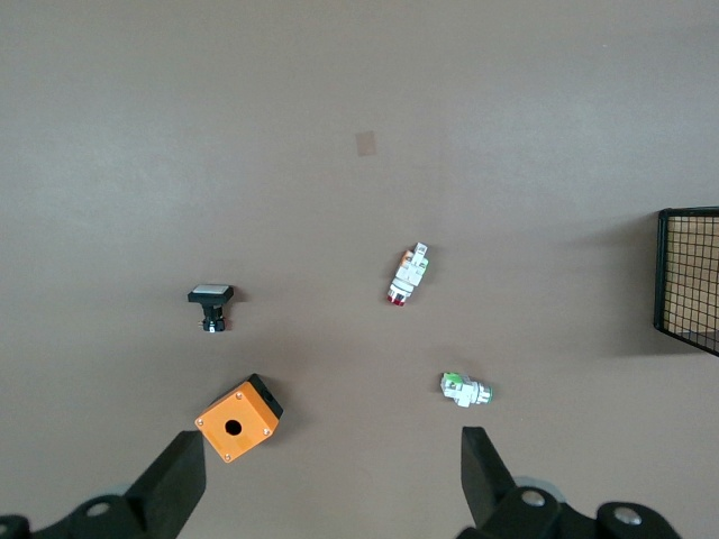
Prompt: How much distance separates the camera from the point at x=560, y=60? No need to be exact.
Response: About 52 cm

Prompt: Work out which of the point at x=369, y=39 and the point at x=319, y=420 is closer to the camera.
Response: The point at x=369, y=39

Prompt: In this picture, how far from the camera is the point at x=578, y=262? No need to be exact.
Response: About 56 cm

Prompt: Between the point at x=231, y=74 and the point at x=78, y=474, what's closest to the camera?
Response: The point at x=231, y=74

Prompt: Camera distance of the point at x=239, y=34? No need to be exact.
Response: About 54 cm

Prompt: How far does the point at x=231, y=74 sit from the point at x=369, y=39? No need to be exact.
Response: About 18 cm

Prompt: distance from the point at x=578, y=262 to the point at x=239, y=34? No need to be exact.
Response: About 52 cm

